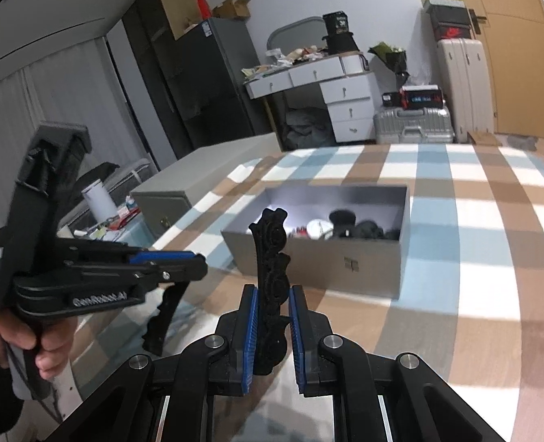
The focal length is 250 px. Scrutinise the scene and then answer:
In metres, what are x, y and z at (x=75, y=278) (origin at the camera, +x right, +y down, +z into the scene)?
(-0.101, 0.029, 0.097)

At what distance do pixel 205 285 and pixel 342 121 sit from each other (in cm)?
166.1

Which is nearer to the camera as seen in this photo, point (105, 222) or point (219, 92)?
point (105, 222)

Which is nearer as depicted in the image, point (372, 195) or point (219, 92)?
point (372, 195)

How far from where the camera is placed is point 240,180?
589 mm

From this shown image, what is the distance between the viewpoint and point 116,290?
11.3 cm

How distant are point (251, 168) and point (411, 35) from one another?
1821 millimetres

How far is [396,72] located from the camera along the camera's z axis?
1424 mm

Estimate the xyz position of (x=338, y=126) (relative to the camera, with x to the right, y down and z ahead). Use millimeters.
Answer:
(480, -688, 1674)

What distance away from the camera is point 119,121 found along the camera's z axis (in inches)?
107.11

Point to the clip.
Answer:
(162, 319)

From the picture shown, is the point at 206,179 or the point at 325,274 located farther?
the point at 206,179

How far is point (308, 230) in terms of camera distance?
28.4 centimetres

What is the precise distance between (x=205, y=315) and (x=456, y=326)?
244 mm

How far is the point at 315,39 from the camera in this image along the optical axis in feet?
5.357

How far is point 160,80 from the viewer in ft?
7.383

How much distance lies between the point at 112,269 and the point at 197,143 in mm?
2637

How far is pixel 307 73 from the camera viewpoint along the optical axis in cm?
150.8
